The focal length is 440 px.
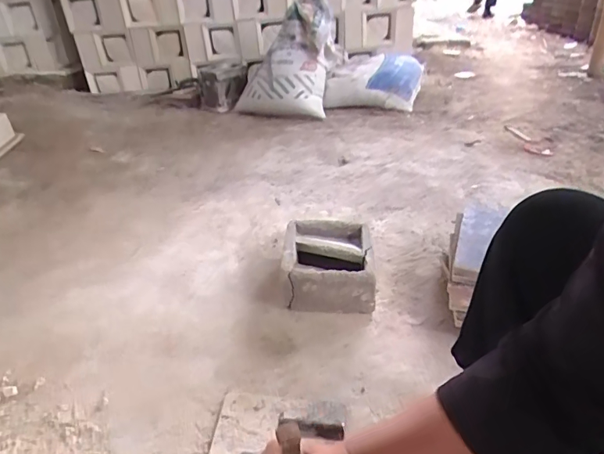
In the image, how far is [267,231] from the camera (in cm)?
117.8

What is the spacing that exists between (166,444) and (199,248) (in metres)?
0.518

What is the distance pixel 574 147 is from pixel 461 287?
3.990 ft

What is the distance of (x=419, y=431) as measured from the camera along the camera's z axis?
1.266 feet

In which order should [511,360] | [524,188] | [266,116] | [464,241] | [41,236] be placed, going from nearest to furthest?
[511,360]
[464,241]
[41,236]
[524,188]
[266,116]

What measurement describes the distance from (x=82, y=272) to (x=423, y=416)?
870 mm

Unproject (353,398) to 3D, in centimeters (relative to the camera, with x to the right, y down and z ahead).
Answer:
(8.9, 29.6, 75.7)

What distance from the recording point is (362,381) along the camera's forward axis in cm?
79.0

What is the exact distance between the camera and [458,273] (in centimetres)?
85.6

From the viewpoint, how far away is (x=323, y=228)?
1.033 metres

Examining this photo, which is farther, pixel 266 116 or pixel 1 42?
pixel 266 116

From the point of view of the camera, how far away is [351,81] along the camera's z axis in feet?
7.919

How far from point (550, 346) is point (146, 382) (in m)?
0.668

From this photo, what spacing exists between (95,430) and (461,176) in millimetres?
1256

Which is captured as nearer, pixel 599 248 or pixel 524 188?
pixel 599 248

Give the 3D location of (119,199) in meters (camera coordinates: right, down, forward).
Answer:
(-0.539, -0.080, 1.300)

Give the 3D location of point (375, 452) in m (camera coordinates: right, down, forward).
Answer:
(0.063, 0.194, 0.378)

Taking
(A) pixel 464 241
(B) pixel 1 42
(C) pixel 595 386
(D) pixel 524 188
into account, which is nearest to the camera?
(C) pixel 595 386

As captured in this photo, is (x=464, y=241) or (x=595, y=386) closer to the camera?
(x=595, y=386)

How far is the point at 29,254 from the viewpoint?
101.5 cm

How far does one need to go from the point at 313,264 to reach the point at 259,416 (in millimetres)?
357

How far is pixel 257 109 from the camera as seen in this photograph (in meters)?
2.314

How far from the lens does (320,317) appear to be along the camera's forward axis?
91.3cm
